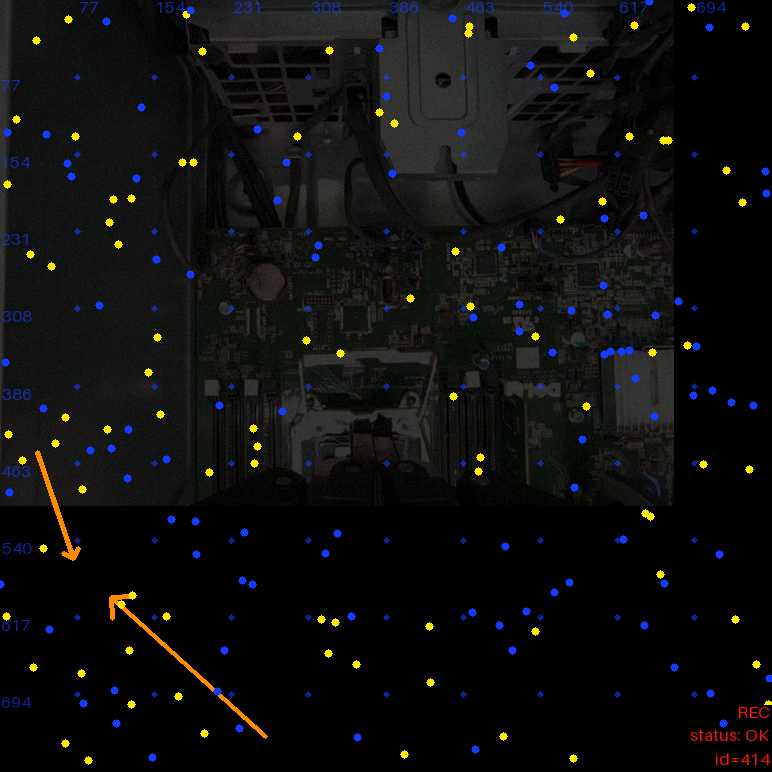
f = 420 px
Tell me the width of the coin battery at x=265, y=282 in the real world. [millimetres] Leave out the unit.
20
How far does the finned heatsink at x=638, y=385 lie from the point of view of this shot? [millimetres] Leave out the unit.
221
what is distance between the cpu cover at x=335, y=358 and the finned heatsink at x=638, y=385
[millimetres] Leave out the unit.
163
